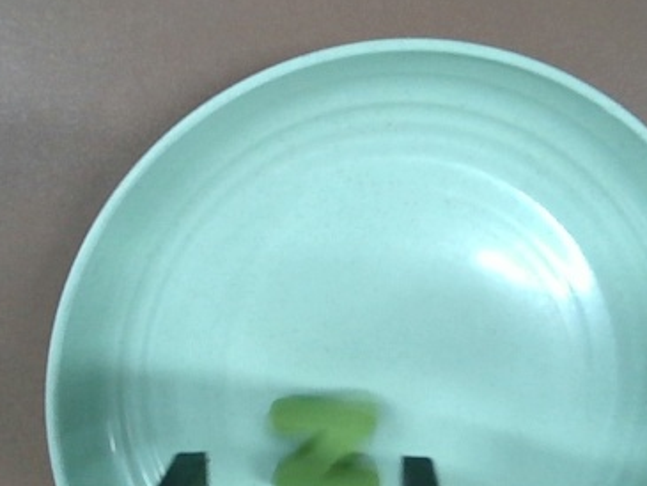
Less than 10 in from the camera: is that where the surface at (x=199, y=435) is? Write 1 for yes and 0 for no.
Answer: 1
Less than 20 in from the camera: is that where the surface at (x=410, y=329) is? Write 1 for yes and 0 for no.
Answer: 1
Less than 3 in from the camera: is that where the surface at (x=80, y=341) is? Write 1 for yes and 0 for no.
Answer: 0
